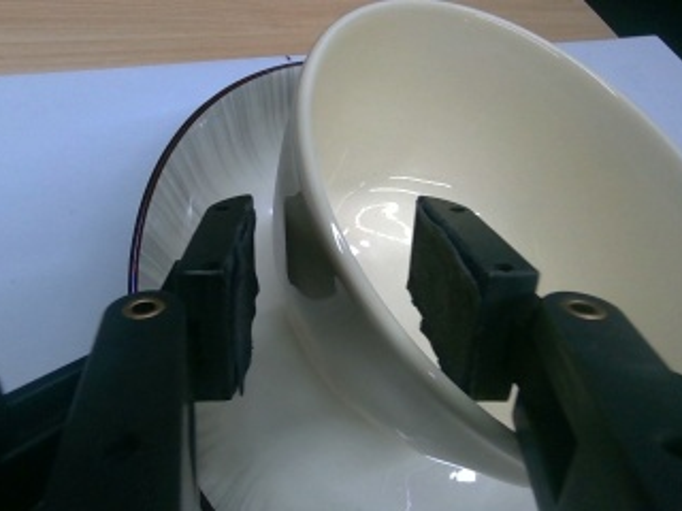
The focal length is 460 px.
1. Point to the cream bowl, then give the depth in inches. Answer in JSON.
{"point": [510, 160], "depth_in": 5.6}
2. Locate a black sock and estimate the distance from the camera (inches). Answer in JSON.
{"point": null, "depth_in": null}
